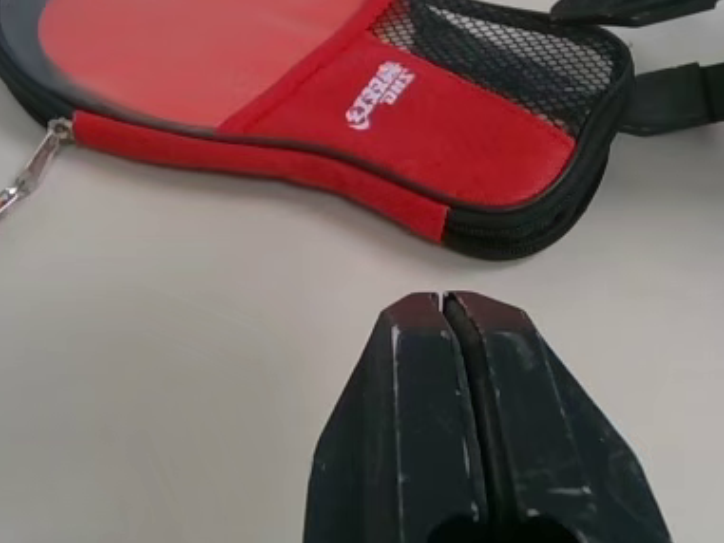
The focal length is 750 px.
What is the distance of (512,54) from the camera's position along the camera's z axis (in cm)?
29.9

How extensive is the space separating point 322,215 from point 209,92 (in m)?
0.074

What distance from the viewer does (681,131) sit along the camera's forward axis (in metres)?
0.294

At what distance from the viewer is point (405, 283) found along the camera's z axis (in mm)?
235

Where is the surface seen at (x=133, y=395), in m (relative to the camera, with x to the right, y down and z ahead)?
(-0.063, 0.034, 0.208)

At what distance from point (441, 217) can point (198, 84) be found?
0.115m

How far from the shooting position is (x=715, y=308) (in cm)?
23.9

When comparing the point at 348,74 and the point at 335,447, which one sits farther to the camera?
the point at 348,74

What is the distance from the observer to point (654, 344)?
0.228 m

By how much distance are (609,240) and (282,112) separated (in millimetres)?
126

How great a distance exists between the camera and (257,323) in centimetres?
22.3

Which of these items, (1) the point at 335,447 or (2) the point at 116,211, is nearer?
(1) the point at 335,447

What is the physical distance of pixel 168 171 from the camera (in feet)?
0.870

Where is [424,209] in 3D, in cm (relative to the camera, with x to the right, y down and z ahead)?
(2.0, -2.0, 24.3)

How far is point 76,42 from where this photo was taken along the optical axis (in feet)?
0.997

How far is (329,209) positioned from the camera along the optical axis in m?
0.256

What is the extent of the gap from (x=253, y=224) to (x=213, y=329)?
0.043 m

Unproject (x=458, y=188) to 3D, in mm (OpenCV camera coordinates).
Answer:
(32, -28, 249)

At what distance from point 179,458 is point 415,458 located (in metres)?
0.147

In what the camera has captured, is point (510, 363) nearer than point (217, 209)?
Yes

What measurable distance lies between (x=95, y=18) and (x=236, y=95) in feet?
0.273
